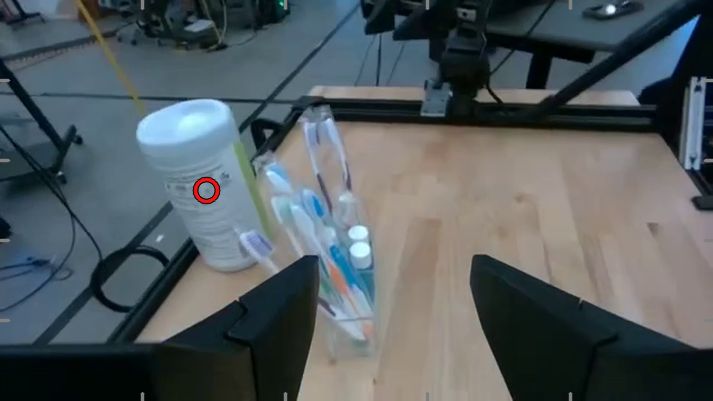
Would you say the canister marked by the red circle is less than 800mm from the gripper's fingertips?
yes
